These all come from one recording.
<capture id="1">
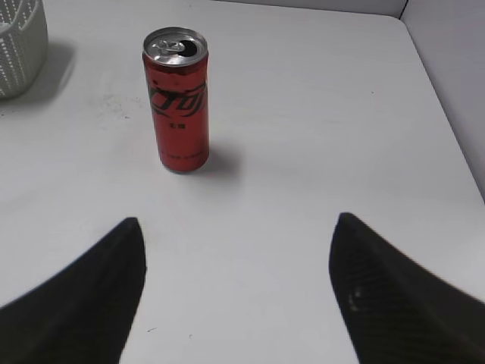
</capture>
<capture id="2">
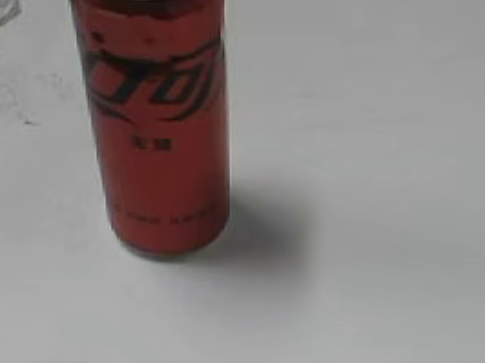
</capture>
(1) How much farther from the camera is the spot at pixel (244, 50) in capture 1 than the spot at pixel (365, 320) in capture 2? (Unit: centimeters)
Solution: 19.2 cm
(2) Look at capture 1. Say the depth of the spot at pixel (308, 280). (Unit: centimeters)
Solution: 36.8 cm
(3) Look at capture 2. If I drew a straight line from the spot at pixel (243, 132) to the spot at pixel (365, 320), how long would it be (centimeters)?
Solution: 14.1 cm
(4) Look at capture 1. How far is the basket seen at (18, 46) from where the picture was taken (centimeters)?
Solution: 46.5 cm
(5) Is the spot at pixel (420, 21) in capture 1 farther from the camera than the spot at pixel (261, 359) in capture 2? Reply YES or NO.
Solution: YES
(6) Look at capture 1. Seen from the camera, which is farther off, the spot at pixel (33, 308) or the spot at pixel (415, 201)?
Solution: The spot at pixel (415, 201)
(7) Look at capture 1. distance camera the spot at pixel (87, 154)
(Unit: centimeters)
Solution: 45.4 cm
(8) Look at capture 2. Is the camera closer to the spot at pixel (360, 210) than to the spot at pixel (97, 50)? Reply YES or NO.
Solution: NO
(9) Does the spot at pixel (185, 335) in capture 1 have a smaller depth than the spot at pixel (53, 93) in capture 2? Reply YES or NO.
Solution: YES
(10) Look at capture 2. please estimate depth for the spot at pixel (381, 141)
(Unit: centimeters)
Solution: 50.1 cm
